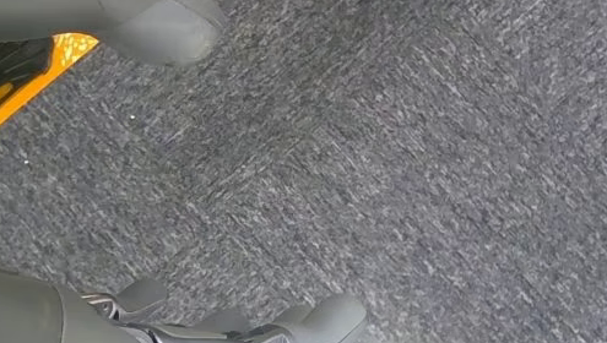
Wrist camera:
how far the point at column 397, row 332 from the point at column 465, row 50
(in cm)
40.8 centimetres.

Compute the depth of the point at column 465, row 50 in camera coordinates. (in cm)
79.9 centimetres.

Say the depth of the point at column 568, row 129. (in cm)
80.3 centimetres.

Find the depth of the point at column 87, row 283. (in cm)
67.4 centimetres.

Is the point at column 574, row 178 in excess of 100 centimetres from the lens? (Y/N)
N.

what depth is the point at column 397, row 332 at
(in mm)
729 millimetres.

